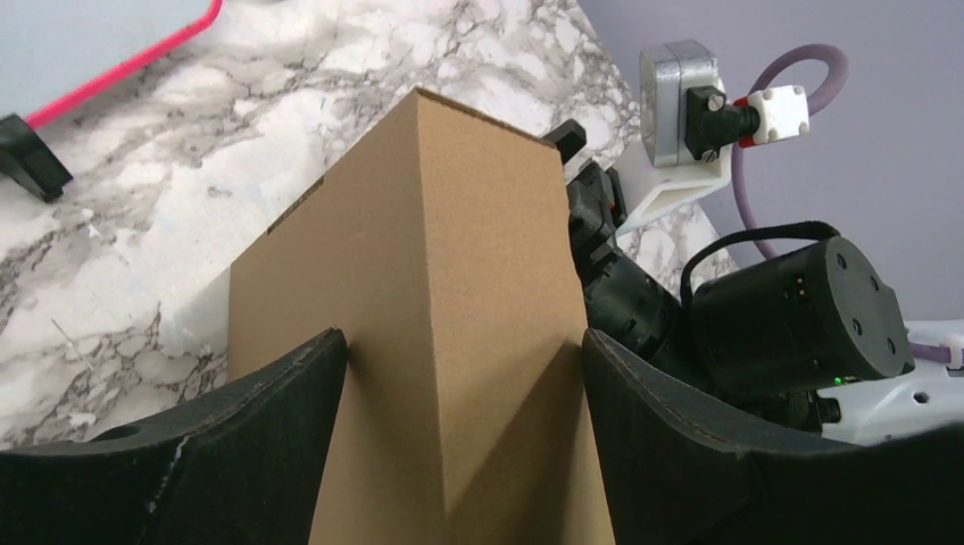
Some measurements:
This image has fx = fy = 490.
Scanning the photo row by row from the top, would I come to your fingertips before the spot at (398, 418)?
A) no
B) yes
B
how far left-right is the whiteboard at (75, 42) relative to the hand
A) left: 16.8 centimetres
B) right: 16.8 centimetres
A
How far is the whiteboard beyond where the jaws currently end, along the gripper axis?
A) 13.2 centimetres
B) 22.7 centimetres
A
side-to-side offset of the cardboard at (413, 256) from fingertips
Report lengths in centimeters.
left: 1.2 centimetres
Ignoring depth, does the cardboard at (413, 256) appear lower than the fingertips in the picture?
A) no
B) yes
A
